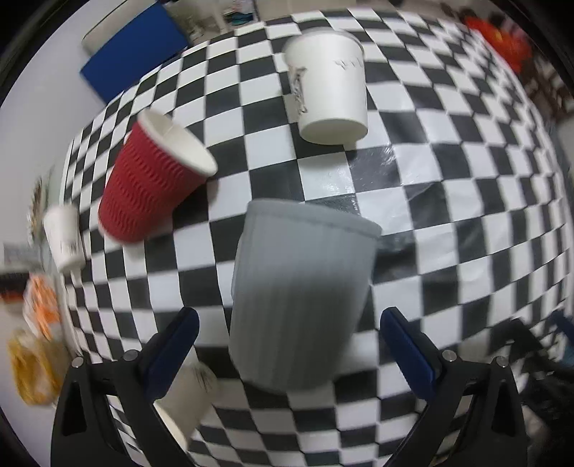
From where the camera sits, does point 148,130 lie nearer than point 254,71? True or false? true
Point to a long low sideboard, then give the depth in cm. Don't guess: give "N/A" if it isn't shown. N/A
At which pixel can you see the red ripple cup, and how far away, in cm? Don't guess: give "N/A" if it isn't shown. 151,183, 14.9 cm
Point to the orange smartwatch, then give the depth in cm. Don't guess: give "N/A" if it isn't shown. N/A
